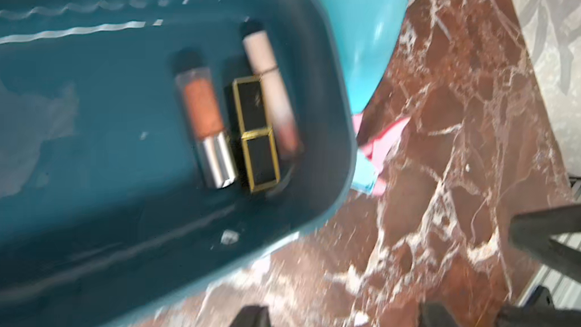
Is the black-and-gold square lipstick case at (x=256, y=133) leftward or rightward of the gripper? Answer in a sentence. Horizontally, the black-and-gold square lipstick case at (x=256, y=133) is offset from the gripper to the left.
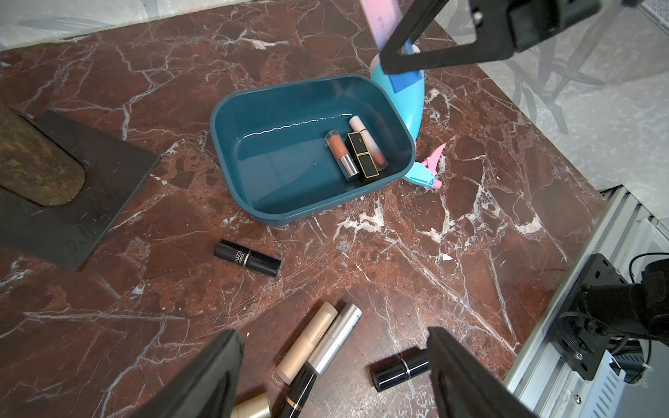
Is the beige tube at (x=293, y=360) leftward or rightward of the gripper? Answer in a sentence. Horizontally, the beige tube at (x=293, y=360) is offset from the gripper to the left.
